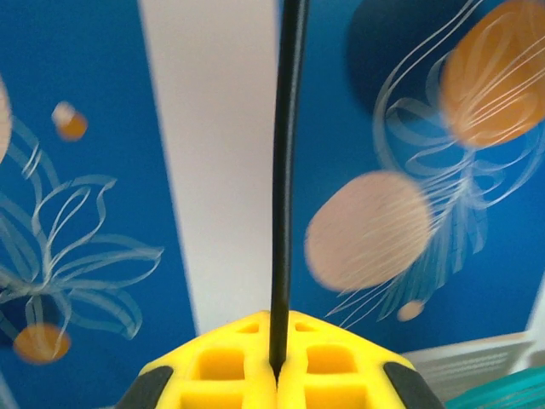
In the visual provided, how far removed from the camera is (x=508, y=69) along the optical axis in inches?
14.93

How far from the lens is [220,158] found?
1.190 ft

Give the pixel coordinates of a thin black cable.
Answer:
(286, 170)

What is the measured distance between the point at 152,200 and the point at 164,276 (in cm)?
10.0

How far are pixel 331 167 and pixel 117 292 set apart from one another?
0.298 metres

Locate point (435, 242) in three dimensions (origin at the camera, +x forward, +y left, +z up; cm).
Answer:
(45.8, -22.3, -5.3)

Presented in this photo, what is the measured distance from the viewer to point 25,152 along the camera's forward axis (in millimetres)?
327

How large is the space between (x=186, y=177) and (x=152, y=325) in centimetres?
20.8

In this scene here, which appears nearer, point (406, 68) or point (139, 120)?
point (139, 120)

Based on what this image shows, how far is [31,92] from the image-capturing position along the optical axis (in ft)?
1.010

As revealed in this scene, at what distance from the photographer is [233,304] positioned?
0.441 meters

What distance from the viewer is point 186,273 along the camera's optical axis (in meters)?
0.411

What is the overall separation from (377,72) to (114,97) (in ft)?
0.886

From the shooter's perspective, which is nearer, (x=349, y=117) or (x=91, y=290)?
(x=349, y=117)

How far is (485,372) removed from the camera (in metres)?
0.592

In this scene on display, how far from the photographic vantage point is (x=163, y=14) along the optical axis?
0.302 meters

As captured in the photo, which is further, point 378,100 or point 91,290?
point 91,290

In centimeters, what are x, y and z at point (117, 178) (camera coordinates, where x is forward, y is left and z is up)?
(35.2, 16.4, 2.7)
